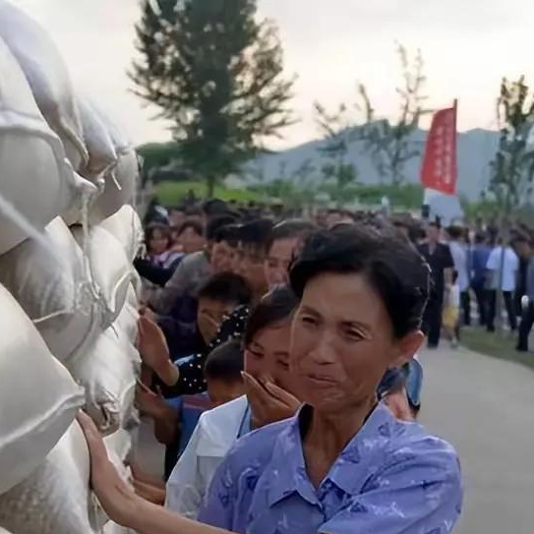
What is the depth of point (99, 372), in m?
2.799
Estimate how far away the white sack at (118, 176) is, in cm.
333.2
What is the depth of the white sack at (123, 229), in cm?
473.0
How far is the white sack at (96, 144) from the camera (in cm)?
247.9
